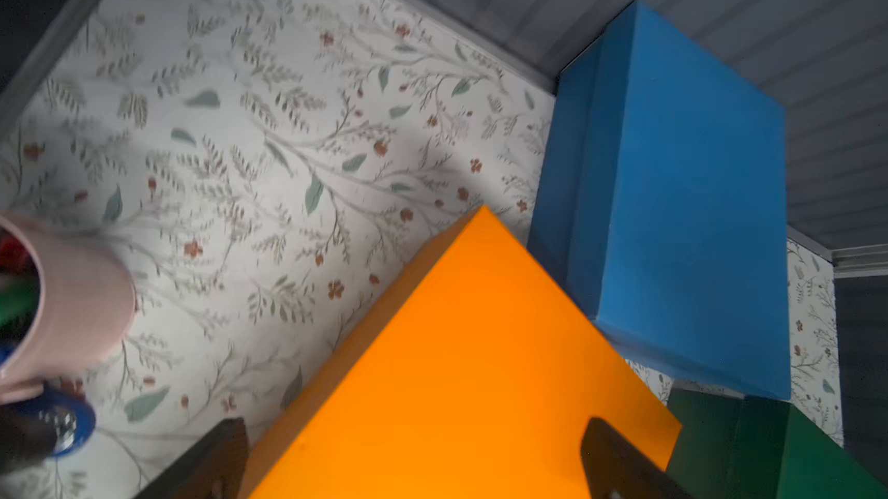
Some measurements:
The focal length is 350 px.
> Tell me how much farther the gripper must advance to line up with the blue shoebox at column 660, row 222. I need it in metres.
Moving straight along its axis, the tool tip reaches the level of the blue shoebox at column 660, row 222 after 0.24 m.
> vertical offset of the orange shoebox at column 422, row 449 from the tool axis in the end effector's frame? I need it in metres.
In gripper coordinates, the vertical correction needed to align with the orange shoebox at column 422, row 449 is 0.13 m down.
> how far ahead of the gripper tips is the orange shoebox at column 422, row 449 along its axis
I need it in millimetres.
Measured along the approach axis, the fingertips are short of the orange shoebox at column 422, row 449 by 83 mm.
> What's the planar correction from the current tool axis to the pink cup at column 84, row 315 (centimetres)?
Aligning the claw with the pink cup at column 84, row 315 in the tool frame takes 20 cm to the left and 5 cm down.
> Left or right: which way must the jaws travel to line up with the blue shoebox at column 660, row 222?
In this image, the blue shoebox at column 660, row 222 sits on the gripper's right.
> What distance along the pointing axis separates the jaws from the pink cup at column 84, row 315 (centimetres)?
Along where the gripper points, the separation between its tips and the pink cup at column 84, row 315 is 11 cm.
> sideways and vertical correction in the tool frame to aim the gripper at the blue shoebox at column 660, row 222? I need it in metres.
To center the blue shoebox at column 660, row 222 on the tool axis, the gripper moves 0.24 m to the right and 0.05 m down.
